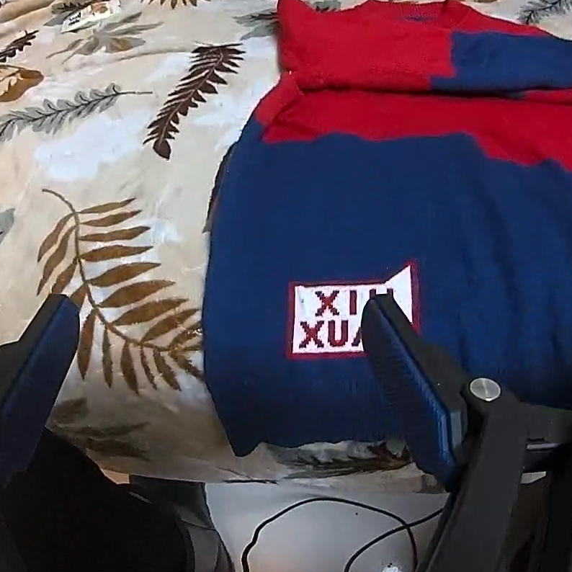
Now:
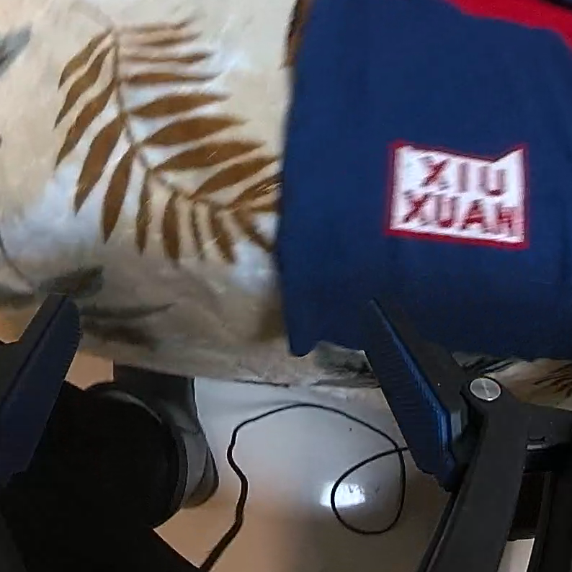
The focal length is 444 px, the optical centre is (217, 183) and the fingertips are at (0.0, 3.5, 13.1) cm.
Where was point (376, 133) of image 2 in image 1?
[279, 276]
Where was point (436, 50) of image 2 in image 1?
[336, 188]
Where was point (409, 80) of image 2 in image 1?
[308, 224]
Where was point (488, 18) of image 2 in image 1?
[393, 139]
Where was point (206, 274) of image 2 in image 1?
[161, 399]
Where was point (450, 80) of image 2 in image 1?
[347, 215]
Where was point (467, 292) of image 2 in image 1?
[367, 395]
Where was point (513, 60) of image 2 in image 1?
[413, 177]
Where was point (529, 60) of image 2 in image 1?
[432, 171]
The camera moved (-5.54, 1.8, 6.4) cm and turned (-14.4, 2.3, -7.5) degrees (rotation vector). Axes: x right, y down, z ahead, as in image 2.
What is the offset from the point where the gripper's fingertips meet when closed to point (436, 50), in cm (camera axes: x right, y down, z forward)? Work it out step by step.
Same point in image 1: (336, 188)
Lens distortion: too large to triangulate
Depth ≈ 22.9 cm
Right of the camera ≈ 12.9 cm
Down from the camera ≈ -7.8 cm
From the fingertips = (right, down, depth) − fingertips = (12.9, -7.8, 22.9) − (0.0, 3.5, 13.1) = (12.9, -11.3, 9.8) cm
Between the fingers? no
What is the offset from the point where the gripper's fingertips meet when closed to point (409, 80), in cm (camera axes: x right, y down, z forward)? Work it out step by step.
Same point in image 1: (308, 224)
Lens distortion: too large to triangulate
Depth ≈ 21.7 cm
Right of the camera ≈ 10.3 cm
Down from the camera ≈ -5.5 cm
From the fingertips = (right, down, depth) − fingertips = (10.3, -5.5, 21.7) − (0.0, 3.5, 13.1) = (10.3, -9.0, 8.6) cm
Between the fingers? no
